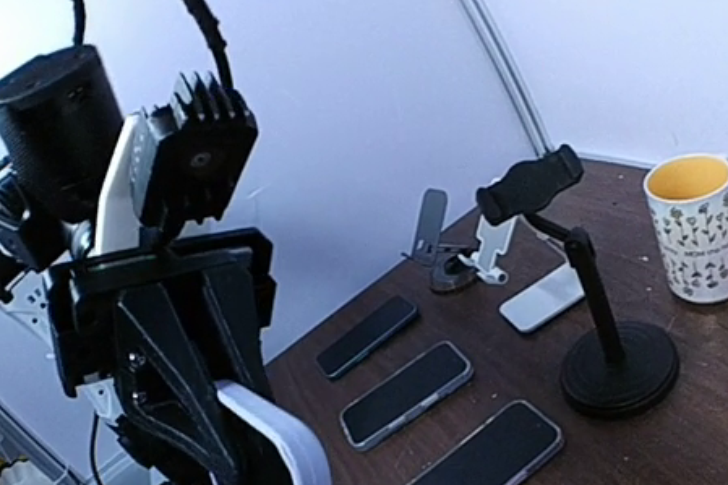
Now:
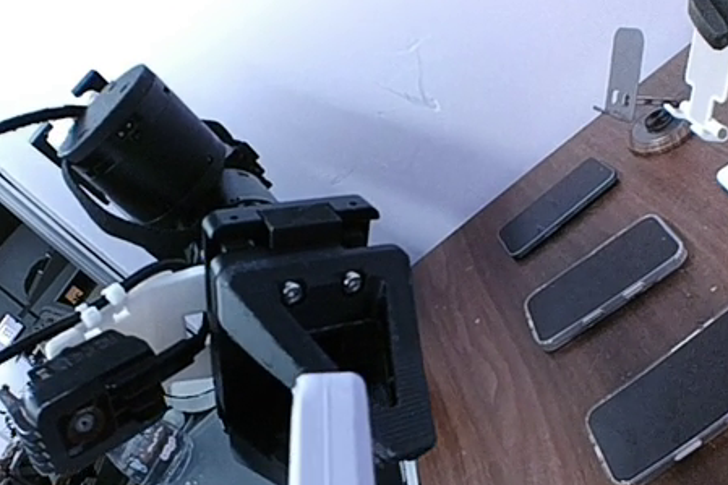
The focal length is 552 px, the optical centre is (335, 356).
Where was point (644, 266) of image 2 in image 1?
[438, 381]
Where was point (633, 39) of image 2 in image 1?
[438, 198]
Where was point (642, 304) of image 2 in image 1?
[437, 410]
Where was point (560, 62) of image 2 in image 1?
[375, 212]
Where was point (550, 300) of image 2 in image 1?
[362, 412]
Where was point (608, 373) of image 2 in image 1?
[412, 464]
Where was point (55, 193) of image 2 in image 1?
out of view
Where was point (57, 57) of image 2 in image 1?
out of view
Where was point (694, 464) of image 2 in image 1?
out of view
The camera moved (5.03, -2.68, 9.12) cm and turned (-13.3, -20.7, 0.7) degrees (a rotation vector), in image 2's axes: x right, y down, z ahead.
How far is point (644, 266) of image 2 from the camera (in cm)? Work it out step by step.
Same point in image 1: (438, 381)
Lens distortion: too large to triangulate
Depth by eye ≈ 39.4 cm
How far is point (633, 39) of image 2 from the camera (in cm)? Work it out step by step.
Same point in image 1: (438, 198)
Lens distortion: too large to triangulate
Depth by eye ≈ 43.1 cm
